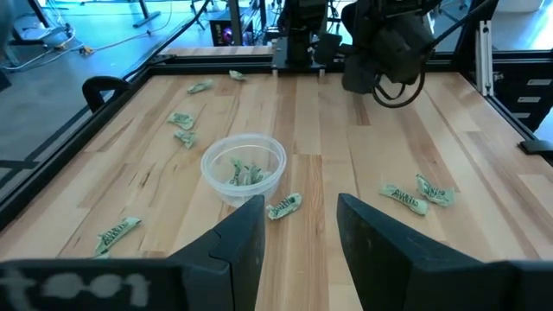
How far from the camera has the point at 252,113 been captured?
1.744 feet

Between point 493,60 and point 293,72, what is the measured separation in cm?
46.1

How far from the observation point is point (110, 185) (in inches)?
15.70

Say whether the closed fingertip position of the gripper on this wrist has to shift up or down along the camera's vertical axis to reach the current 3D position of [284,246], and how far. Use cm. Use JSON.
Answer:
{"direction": "down", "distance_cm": 7.9}

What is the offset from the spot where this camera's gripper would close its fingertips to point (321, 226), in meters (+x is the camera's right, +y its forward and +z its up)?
(0.041, 0.222, -0.061)

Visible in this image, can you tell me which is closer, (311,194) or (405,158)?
(311,194)

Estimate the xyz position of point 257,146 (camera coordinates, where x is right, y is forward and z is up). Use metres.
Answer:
(-0.029, 0.389, 0.017)

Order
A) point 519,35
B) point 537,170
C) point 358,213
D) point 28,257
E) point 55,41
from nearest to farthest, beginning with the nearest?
point 358,213, point 28,257, point 537,170, point 519,35, point 55,41

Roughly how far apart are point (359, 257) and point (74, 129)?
58.0 centimetres

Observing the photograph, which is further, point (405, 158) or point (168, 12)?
point (168, 12)

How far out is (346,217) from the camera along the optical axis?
0.308ft

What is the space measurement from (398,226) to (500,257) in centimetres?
30.8

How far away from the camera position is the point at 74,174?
1.377 ft

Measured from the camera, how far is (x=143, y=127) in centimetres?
51.2

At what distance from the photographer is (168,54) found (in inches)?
29.11

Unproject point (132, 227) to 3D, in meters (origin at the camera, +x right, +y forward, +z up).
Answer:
(-0.178, 0.339, -0.084)

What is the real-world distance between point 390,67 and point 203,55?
51.8cm

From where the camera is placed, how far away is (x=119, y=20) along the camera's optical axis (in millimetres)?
4574

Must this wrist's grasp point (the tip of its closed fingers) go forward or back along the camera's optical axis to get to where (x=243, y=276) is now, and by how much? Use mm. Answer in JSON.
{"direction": "back", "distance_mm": 43}

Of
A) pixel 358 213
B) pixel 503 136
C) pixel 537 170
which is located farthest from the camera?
pixel 503 136

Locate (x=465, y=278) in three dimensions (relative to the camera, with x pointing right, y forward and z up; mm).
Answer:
(30, 45, -19)

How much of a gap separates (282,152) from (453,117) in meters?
0.347

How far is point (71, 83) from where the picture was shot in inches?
111.37

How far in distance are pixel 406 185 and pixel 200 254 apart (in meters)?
0.368

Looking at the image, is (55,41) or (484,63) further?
(55,41)

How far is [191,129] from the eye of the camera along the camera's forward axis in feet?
1.643

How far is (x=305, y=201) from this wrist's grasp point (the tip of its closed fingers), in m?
0.257
